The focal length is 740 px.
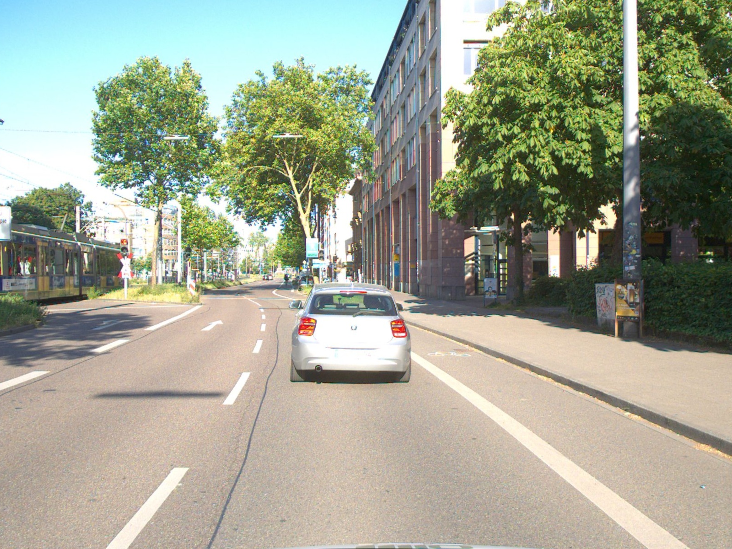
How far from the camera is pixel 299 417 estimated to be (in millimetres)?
8176

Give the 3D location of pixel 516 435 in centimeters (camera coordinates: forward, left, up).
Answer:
(736, -151, -153)

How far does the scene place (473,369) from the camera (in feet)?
41.0

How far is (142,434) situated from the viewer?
7.27 meters

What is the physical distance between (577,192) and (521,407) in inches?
508

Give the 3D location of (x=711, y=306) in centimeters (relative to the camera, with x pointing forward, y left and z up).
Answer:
(1481, -696, -61)

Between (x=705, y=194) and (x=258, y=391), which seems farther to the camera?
(x=705, y=194)

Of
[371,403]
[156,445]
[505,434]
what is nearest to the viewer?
[156,445]

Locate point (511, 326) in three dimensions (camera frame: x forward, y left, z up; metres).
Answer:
(20.51, -4.05, -1.38)

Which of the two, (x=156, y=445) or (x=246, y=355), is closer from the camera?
(x=156, y=445)

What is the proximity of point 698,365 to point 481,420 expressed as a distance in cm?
538

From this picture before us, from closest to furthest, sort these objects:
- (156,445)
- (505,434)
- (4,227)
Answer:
(156,445), (505,434), (4,227)

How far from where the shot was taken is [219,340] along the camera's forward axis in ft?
57.6

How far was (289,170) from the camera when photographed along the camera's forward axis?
6319 cm

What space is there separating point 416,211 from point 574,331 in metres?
36.6

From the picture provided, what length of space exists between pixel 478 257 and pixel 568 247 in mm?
6446

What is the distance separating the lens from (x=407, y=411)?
8.59 m

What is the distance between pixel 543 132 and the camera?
1849 cm

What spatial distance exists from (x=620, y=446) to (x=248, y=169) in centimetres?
5724

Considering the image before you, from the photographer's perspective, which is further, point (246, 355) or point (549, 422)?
point (246, 355)

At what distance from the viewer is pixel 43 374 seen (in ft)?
37.3

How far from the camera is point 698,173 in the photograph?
19.3 meters

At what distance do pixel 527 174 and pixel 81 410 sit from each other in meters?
13.5
